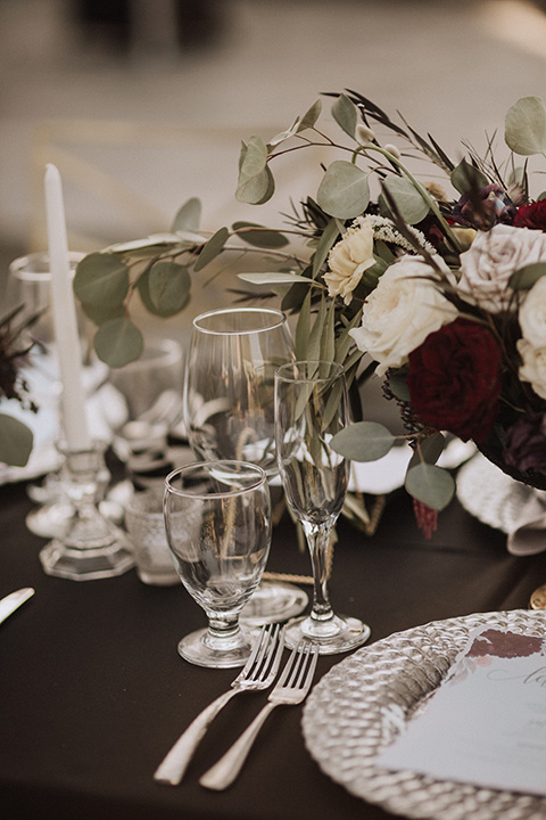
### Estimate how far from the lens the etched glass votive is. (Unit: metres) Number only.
1.116

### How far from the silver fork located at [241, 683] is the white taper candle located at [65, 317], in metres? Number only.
0.344

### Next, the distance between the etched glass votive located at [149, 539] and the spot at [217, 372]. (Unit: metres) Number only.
0.144

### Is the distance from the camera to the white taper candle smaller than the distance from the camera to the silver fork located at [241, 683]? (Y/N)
N

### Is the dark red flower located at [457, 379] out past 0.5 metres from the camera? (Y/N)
Y

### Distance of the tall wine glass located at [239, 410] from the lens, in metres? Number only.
1.074

